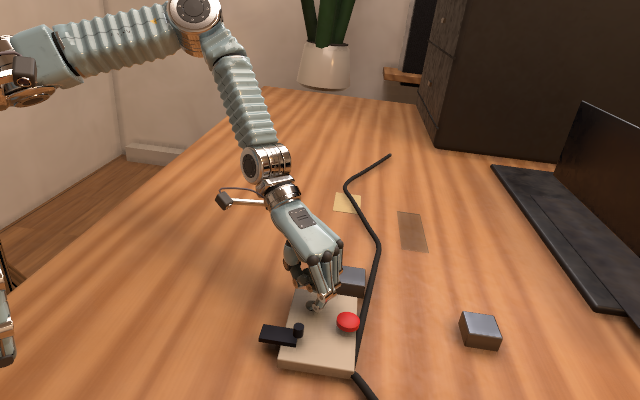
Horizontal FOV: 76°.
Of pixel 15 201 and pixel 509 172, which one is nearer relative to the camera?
pixel 509 172

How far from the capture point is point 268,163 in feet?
2.22

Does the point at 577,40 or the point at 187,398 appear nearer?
the point at 187,398

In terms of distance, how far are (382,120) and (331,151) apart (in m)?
0.54

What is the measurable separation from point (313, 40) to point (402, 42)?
610 millimetres

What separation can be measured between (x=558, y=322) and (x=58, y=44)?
98.4cm

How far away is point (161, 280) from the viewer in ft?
2.40

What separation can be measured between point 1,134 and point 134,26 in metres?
1.83

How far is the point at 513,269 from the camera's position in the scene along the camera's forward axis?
879mm

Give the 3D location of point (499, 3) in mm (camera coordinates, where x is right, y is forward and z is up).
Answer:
(579, 1321, 634)

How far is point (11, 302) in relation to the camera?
65.0 cm

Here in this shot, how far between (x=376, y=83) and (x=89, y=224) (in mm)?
1908

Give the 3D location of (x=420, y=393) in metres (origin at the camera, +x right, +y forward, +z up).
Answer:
(0.141, 0.574, -0.272)

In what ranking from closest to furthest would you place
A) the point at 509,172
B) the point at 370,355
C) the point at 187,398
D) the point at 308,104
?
the point at 187,398
the point at 370,355
the point at 509,172
the point at 308,104

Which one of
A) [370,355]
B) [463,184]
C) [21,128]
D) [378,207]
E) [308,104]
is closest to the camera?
[370,355]

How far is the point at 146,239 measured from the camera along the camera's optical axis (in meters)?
0.84

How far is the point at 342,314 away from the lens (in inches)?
25.13

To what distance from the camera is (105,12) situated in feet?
8.77

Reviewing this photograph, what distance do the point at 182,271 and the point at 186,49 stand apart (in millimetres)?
411

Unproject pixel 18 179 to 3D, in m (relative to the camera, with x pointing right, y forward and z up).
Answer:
(-1.592, 2.161, 0.108)

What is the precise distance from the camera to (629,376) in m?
0.64

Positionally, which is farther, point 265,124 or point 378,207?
point 378,207

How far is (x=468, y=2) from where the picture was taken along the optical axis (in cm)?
133.6
